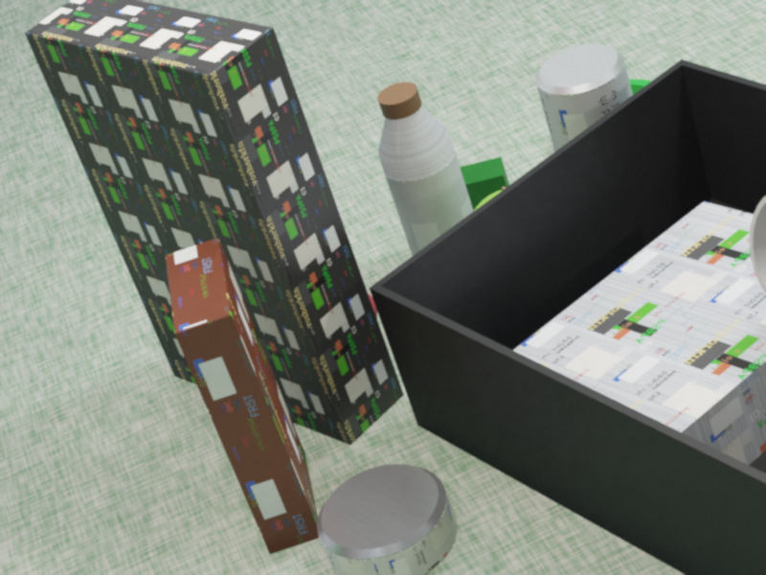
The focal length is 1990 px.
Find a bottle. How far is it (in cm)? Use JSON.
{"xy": [419, 167], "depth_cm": 144.6}
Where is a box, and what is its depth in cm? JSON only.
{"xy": [241, 394], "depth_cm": 122.7}
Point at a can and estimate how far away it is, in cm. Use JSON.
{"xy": [388, 522], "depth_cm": 123.8}
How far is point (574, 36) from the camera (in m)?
1.735
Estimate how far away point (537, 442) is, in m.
1.234
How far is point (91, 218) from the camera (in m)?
1.719
